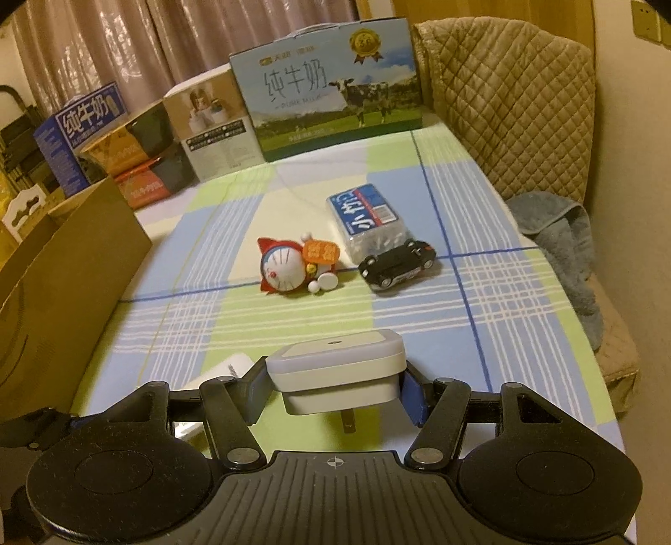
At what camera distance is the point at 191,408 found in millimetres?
84

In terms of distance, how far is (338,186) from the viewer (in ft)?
1.277

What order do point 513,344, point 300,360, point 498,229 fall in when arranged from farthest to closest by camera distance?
point 498,229
point 513,344
point 300,360

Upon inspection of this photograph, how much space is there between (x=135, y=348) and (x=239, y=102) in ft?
1.266

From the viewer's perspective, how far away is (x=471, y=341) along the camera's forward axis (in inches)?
8.31

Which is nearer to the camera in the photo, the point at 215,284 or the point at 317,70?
the point at 215,284

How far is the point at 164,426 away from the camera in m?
0.062

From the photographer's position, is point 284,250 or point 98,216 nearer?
point 284,250

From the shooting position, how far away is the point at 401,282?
0.263m

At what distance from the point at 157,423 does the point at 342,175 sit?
39.4cm

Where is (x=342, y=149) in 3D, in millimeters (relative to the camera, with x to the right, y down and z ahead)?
(10, -224, 466)

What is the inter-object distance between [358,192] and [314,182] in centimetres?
11.8

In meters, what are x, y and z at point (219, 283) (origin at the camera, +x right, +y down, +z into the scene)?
(-0.122, -0.006, 0.315)

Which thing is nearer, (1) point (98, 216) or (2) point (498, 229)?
(2) point (498, 229)

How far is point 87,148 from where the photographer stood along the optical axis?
0.388 meters

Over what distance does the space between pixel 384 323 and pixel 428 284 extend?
5.3cm

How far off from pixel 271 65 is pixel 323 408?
0.464 meters

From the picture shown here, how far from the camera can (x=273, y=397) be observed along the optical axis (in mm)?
212

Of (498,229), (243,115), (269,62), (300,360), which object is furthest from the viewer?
(243,115)

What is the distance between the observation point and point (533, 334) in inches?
7.86

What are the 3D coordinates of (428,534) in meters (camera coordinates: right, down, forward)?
(0.014, 0.038, 0.036)

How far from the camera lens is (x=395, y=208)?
0.332 metres
